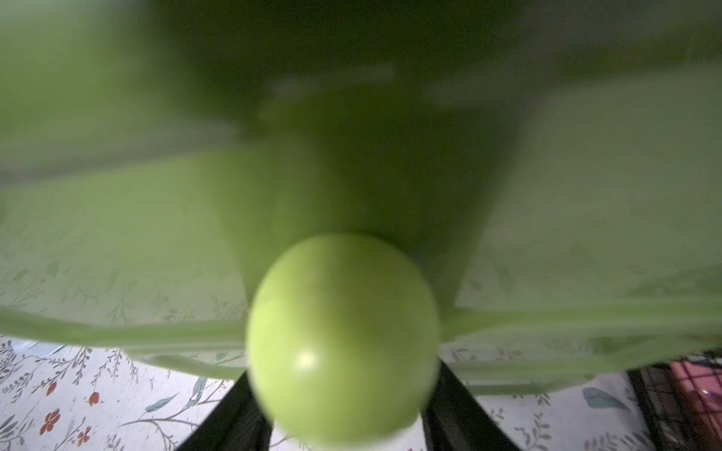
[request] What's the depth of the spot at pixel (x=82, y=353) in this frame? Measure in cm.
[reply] Roughly 25.9 centimeters.
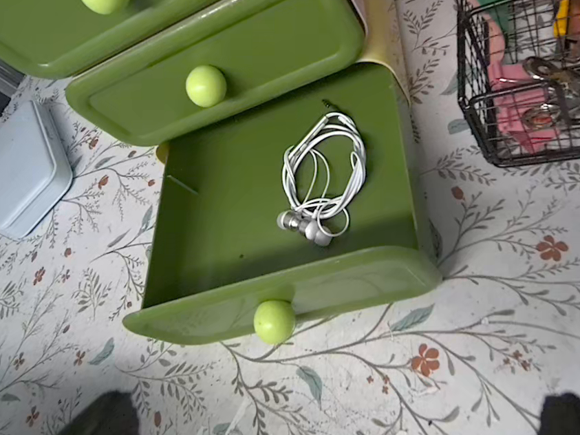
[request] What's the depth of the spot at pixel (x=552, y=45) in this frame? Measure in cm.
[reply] Roughly 28.9 centimeters.
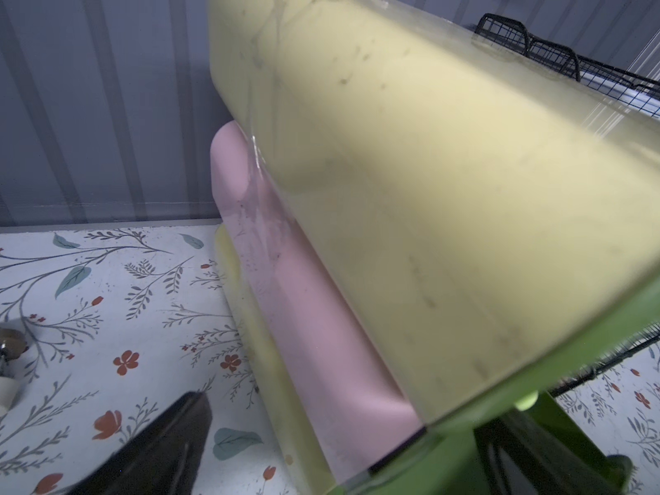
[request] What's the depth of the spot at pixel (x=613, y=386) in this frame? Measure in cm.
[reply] Roughly 31.3 centimeters.
